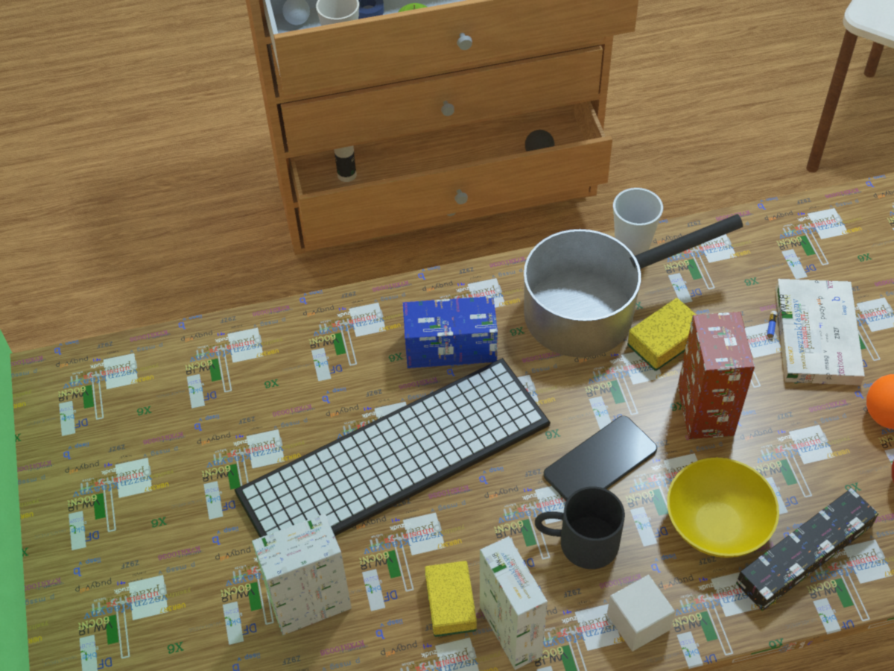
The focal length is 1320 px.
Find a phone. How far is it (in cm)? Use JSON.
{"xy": [601, 458], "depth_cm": 184.2}
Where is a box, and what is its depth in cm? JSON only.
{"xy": [450, 332], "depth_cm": 189.1}
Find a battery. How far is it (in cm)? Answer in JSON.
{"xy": [772, 324], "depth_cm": 196.9}
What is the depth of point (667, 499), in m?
1.756
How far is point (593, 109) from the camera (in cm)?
289.7
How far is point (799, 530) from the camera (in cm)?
173.8
